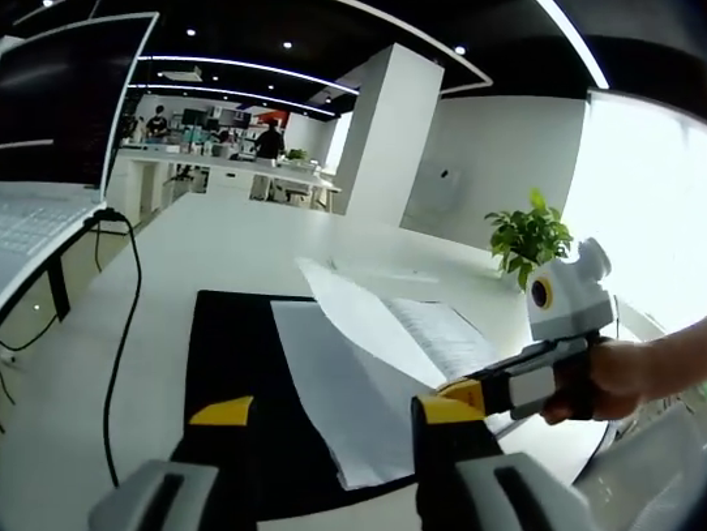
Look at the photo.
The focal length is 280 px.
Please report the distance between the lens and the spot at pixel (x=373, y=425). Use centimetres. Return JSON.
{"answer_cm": 23.2}
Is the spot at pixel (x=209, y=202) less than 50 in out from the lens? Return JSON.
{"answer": true}
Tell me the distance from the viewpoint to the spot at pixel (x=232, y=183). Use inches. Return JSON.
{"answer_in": 83.9}
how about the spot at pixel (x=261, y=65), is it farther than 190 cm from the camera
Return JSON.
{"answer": true}
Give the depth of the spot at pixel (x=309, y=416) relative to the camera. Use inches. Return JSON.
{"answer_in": 8.9}
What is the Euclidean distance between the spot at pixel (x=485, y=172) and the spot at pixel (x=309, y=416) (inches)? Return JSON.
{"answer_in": 134.1}
